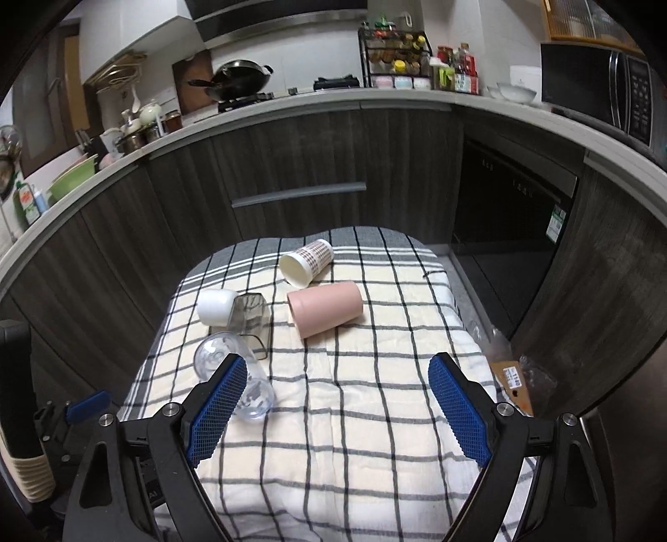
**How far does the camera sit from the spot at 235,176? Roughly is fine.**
37 inches

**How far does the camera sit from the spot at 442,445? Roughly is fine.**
10 inches

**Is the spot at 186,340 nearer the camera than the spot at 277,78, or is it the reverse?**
The spot at 186,340

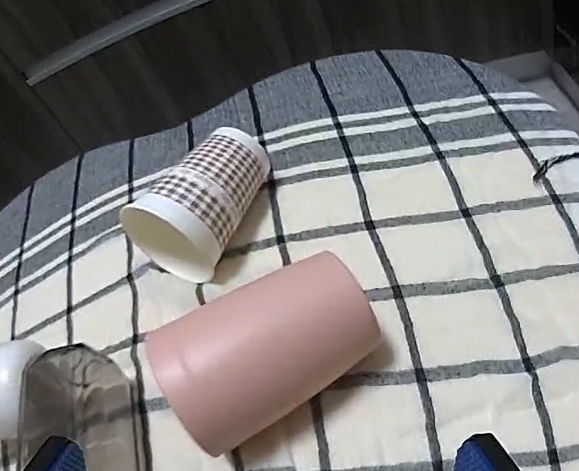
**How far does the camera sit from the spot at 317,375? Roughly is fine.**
10 inches

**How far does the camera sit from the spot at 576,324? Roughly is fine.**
10 inches

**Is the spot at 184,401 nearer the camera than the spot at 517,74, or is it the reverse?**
The spot at 184,401

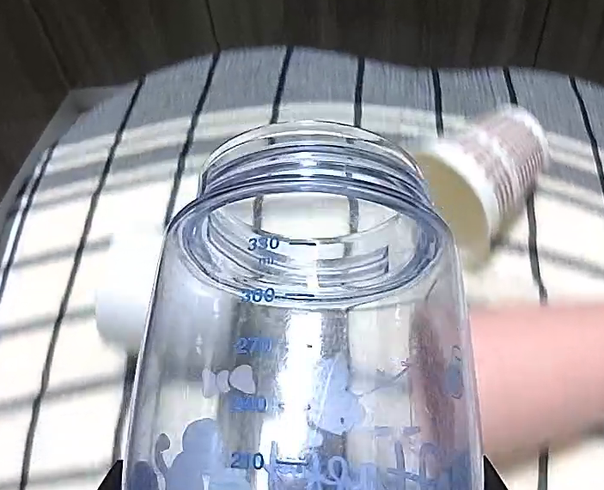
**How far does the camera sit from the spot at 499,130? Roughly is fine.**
12 inches

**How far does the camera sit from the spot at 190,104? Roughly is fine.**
17 inches

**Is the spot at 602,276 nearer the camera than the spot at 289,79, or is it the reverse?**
The spot at 602,276

